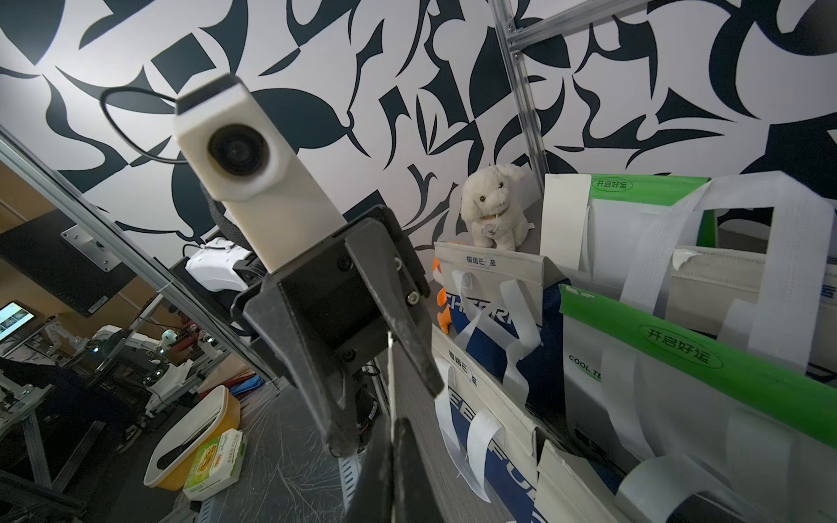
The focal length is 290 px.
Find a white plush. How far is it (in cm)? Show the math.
Position in the image: (492, 213)
Endpoints: (460, 212), (520, 206)
Apparent size = sqrt((520 - 460)**2 + (212 - 206)**2) = 60 px
Real size ~ 16.0 cm
Depth = focal length * real size / apparent size = 290 * 16.0 / 60 = 77.3 cm
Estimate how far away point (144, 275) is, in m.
0.68
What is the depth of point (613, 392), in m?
0.26
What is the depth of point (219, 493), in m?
0.69
